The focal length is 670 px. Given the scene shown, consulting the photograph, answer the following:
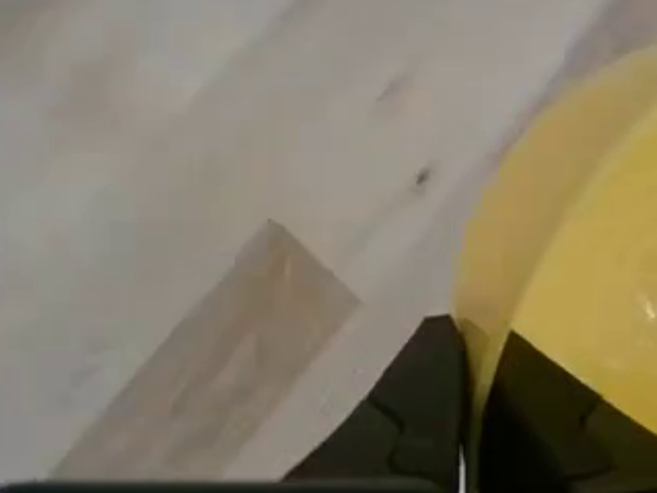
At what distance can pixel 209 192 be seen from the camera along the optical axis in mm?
208

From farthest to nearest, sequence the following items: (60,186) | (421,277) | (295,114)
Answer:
(421,277)
(295,114)
(60,186)

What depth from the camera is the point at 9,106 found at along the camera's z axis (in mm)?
183

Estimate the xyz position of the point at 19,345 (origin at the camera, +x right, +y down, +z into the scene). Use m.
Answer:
(-0.084, 0.027, 0.194)

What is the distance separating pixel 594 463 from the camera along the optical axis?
0.06 m

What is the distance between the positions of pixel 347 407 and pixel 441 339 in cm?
15.5

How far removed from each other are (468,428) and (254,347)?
0.472ft

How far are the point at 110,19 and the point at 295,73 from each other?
55 millimetres

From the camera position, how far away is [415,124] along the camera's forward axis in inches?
9.17

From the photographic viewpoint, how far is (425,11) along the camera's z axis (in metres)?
0.23

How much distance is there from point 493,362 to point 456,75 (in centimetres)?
17.4

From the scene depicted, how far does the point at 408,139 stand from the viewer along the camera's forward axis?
9.18 inches

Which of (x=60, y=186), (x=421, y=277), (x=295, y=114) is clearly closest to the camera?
(x=60, y=186)

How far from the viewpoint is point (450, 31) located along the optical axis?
0.23 m

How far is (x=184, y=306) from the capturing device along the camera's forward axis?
0.692 feet

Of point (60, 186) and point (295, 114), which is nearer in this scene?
point (60, 186)

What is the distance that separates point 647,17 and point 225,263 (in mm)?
206

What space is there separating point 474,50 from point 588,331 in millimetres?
143

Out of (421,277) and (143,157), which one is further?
(421,277)

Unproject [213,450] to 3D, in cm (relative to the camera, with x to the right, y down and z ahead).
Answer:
(-3.7, 6.6, 22.3)

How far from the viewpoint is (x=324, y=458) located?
63mm

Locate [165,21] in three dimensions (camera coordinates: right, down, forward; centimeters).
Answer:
(-4.6, -6.4, 19.5)

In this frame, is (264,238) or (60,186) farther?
(264,238)
